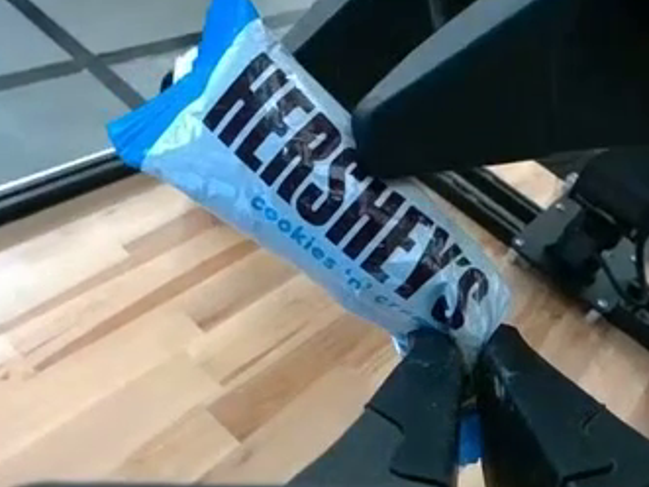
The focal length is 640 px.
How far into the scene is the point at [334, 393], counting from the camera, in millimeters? 516 mm
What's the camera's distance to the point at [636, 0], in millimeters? 110 mm
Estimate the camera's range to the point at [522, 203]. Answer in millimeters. 736 mm
